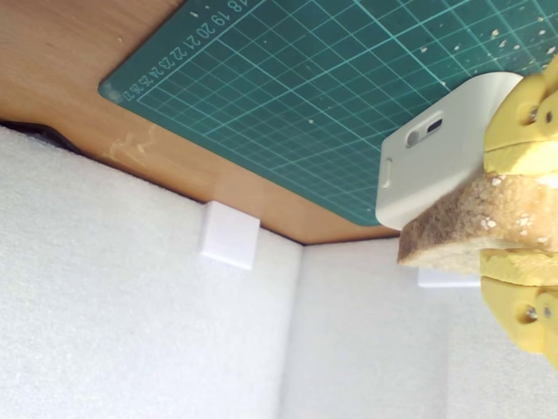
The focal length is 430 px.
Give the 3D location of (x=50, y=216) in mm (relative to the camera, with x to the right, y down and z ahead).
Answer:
(-216, 7, 397)

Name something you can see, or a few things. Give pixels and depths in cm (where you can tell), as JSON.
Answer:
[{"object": "bread", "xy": [496, 223]}, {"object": "white block", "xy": [432, 169], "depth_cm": 26.6}]

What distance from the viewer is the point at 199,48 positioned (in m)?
0.257

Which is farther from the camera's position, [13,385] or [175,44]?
[13,385]

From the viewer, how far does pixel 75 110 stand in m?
0.353

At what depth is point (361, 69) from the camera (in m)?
0.257

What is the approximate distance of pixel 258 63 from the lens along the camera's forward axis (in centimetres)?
26.3

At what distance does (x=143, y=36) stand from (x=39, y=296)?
0.259m

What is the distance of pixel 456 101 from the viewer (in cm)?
25.9

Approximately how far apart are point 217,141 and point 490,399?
0.336m

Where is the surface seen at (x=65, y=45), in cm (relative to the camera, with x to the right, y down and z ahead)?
(-13.9, -10.7, 27.6)

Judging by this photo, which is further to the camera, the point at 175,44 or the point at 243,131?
the point at 243,131

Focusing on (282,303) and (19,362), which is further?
(282,303)

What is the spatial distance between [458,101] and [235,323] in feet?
1.205

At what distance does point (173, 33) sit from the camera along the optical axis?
0.816ft

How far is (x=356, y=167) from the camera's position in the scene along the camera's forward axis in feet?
1.229

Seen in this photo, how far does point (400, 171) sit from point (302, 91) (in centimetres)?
8.4

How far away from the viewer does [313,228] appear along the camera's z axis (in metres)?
0.555
